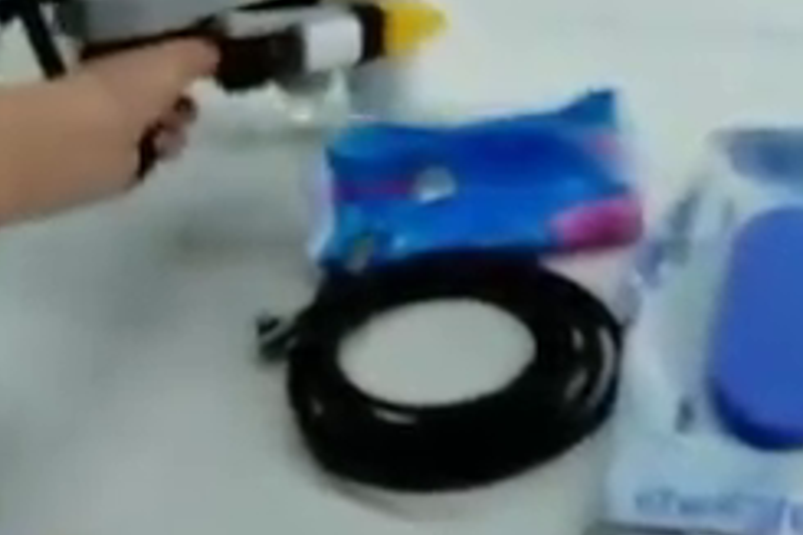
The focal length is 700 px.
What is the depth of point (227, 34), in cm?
26.4
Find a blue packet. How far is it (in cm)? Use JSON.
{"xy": [516, 182], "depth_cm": 29.4}
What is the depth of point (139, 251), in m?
0.342
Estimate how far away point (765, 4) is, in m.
0.467
